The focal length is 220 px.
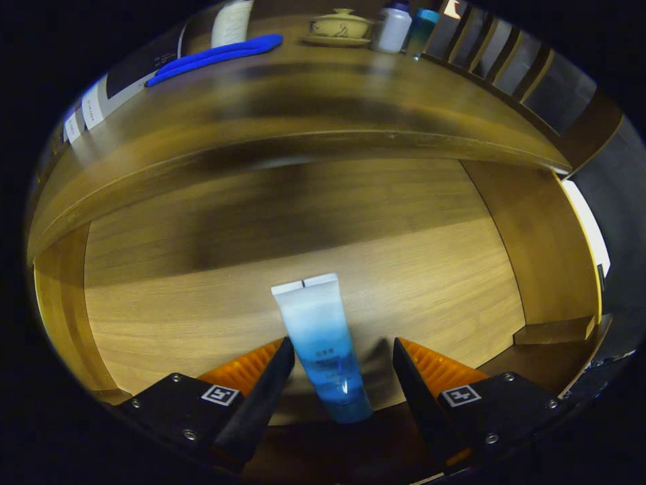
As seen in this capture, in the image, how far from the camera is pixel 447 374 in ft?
0.26

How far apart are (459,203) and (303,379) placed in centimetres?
23.9

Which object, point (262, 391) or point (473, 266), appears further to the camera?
point (473, 266)

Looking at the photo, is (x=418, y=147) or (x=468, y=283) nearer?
(x=418, y=147)

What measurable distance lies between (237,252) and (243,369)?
103mm

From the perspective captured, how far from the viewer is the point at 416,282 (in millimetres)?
162

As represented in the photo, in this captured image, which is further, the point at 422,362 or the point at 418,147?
the point at 422,362

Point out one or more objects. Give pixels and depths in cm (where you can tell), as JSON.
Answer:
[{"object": "slatted wooden rack", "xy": [505, 61]}, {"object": "countertop", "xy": [323, 94]}, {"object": "saucer", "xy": [337, 40]}, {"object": "white bottle", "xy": [392, 26]}, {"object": "wooden drawer", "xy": [189, 296], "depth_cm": 15.3}, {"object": "teal bottle", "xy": [421, 31]}]

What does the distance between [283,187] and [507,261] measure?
0.24m

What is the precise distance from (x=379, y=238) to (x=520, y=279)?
0.548 ft

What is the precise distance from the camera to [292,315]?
12.5 cm

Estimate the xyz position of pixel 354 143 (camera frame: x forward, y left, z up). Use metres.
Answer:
(0.066, -0.010, 0.037)

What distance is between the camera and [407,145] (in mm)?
69

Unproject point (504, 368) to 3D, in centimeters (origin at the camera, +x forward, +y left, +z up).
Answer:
(10.6, -15.2, -12.3)

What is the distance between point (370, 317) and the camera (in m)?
0.15

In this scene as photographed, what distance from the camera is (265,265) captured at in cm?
16.5

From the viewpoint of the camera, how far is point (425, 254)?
17.2cm

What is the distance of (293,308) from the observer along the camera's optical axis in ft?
0.41
